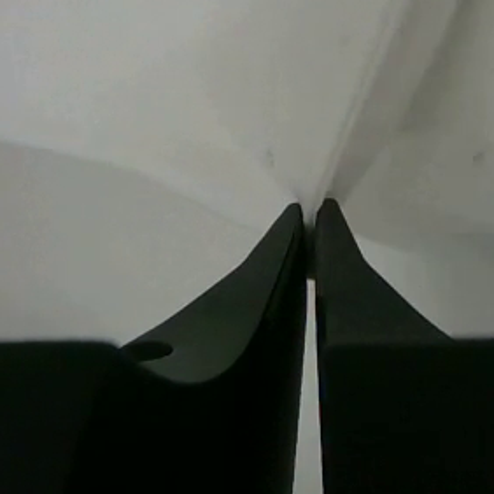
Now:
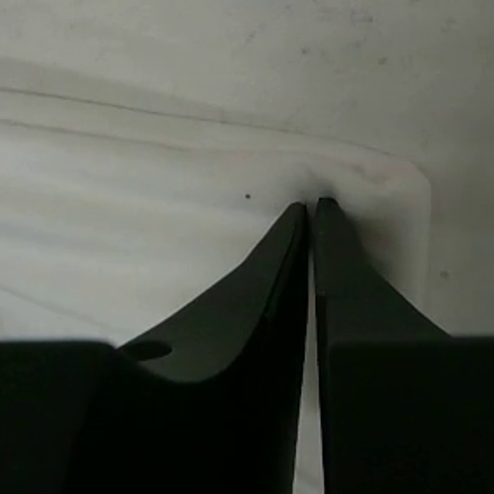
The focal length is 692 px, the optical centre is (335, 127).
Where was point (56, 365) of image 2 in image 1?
on the gripper
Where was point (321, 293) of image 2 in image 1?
on the gripper
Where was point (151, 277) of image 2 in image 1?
out of view
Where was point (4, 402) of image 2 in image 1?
on the gripper
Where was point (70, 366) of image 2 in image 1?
on the gripper
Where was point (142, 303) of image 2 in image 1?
out of view
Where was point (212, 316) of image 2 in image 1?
on the gripper
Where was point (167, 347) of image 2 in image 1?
on the gripper
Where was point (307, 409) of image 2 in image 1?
on the gripper
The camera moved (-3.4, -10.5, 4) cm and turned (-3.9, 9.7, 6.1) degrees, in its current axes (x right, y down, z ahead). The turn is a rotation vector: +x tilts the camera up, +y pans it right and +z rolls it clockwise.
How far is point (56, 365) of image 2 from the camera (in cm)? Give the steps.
Same point in image 1: it moves with the camera, so can't triangulate
Depth ≈ 3.3 cm
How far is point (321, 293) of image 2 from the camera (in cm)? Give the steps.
Same point in image 1: it moves with the camera, so can't triangulate
Depth ≈ 9.5 cm
